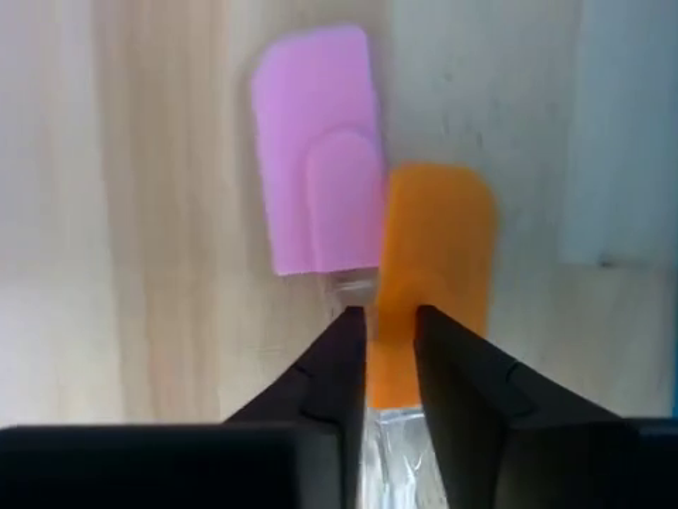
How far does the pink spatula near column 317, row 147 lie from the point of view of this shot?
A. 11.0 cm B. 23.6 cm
A
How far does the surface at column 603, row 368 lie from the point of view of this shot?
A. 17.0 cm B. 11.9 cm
B
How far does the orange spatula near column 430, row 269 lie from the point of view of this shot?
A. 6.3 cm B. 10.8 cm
B
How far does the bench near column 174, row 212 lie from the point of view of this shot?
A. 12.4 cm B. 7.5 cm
A
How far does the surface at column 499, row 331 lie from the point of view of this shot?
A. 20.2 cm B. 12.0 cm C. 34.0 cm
B
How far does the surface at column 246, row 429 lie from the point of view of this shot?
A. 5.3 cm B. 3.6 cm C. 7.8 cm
B
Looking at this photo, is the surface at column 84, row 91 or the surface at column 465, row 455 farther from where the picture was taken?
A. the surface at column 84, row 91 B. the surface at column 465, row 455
A
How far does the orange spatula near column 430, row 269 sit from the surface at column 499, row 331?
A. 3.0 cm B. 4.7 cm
A
